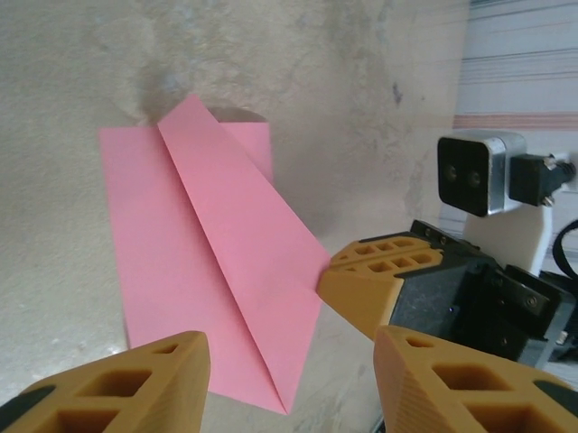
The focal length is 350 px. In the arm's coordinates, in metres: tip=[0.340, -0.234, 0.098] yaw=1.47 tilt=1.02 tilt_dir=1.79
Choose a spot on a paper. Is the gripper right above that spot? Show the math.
Paper: pixel (208, 271)
Spot straight below the gripper: (115, 280)
Error right in the picture ≈ 0.048 m
Error up in the picture ≈ -0.010 m (measured parallel to the ground, though from here the point appears above the landing spot)
Picture right, in the arm's axes = (cos(yaw), sin(yaw)) = (cos(1.47), sin(1.47)) = (0.101, 0.995)
Picture up, in the arm's axes = (-sin(yaw), cos(yaw)) = (-0.995, 0.101)
Move = error right × picture right + error up × picture up = 0.048 × (0.101, 0.995) + (-0.010) × (-0.995, 0.101) = (0.015, 0.047) m
New position = tip + move = (0.340, -0.234) + (0.015, 0.047) = (0.355, -0.187) m
Distance to move = √(0.015² + 0.047²) = 0.049 m
Lined up (within 0.02 m)? 0.049 ≥ 0.02, so no
